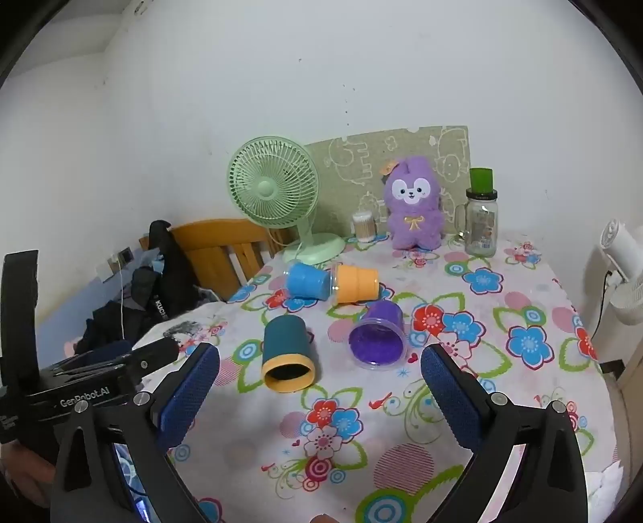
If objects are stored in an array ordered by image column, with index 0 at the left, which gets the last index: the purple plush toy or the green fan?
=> the purple plush toy
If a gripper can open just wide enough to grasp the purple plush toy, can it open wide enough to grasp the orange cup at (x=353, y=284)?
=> yes
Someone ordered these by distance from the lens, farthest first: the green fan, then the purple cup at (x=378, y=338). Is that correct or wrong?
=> correct
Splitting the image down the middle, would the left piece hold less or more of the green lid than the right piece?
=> less
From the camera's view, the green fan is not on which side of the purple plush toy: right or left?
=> right
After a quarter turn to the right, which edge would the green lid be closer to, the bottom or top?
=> bottom
